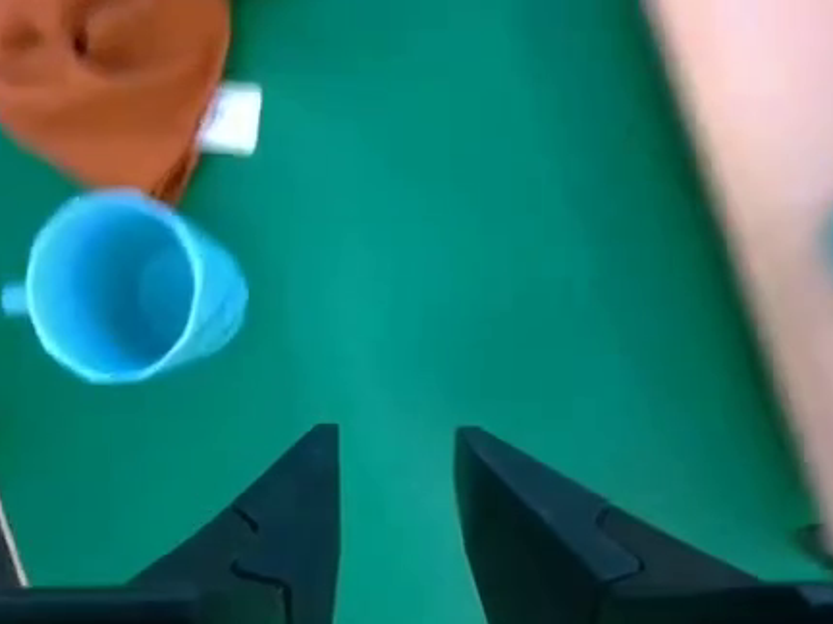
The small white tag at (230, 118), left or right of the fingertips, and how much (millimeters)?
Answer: left by 89 millimeters
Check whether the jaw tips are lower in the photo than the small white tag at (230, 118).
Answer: yes
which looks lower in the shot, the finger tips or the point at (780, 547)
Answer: the point at (780, 547)
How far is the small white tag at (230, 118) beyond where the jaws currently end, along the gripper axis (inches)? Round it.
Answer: approx. 13 inches
